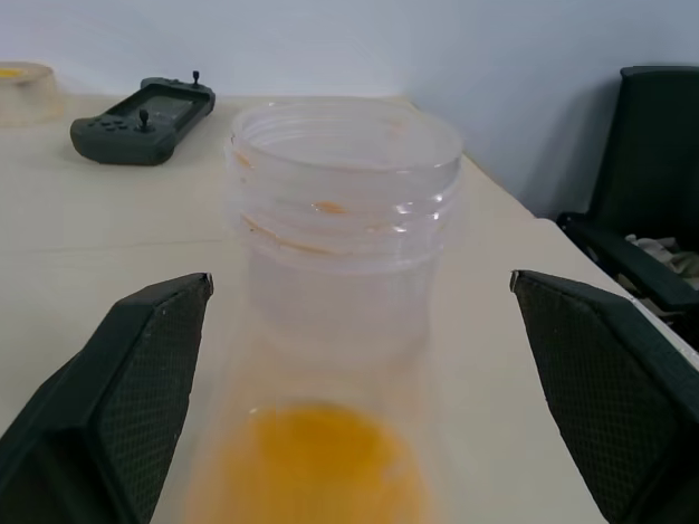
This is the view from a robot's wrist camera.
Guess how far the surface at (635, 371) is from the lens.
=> about 6.3 centimeters
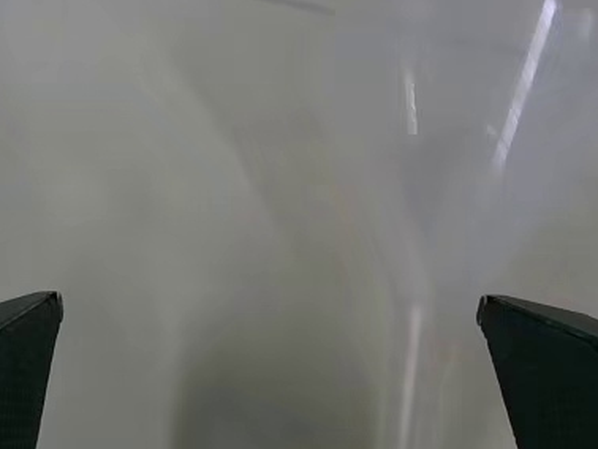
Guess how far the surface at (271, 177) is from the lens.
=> about 15.6 centimeters
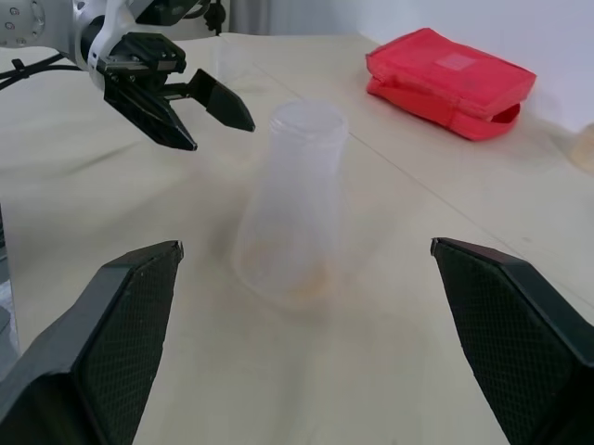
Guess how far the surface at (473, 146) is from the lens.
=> about 55.1 centimeters
